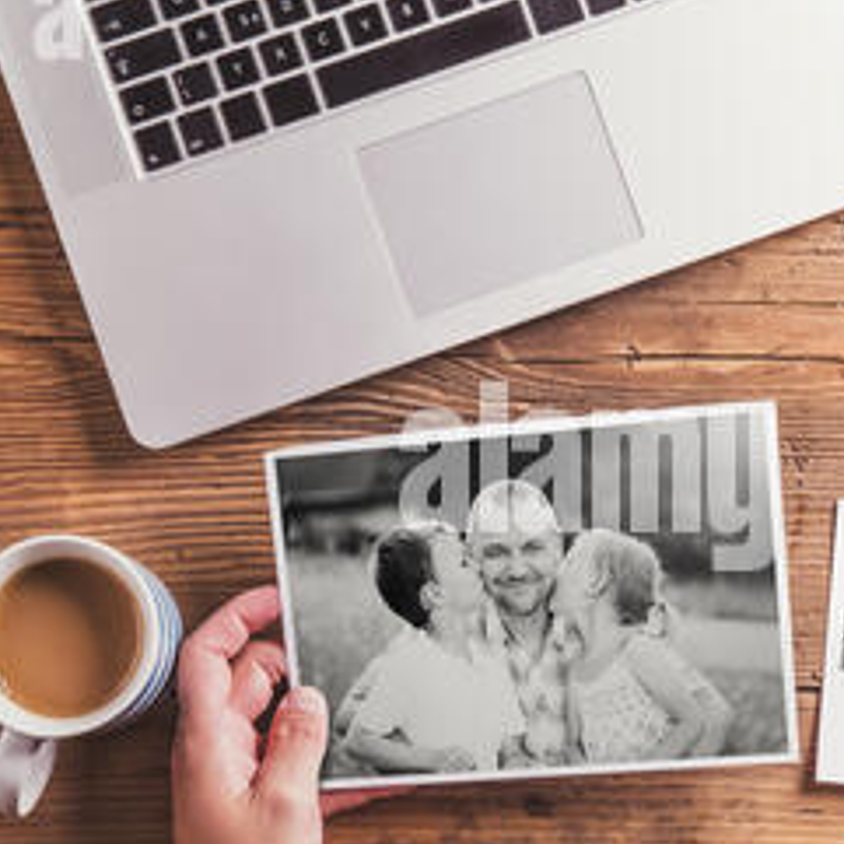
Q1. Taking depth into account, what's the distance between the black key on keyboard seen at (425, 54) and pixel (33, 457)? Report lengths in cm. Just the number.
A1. 24.1

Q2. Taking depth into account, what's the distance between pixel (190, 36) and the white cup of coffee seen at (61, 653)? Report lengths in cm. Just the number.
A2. 25.2

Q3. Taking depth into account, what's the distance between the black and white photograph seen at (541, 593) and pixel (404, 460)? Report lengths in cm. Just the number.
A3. 7.9

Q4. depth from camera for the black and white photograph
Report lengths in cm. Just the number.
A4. 75.7

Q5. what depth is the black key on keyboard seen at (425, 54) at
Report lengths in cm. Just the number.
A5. 73.4

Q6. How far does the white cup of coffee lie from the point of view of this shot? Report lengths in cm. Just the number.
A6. 72.2

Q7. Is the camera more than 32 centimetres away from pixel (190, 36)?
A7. Yes

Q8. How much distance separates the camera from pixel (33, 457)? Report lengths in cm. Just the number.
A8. 78.0

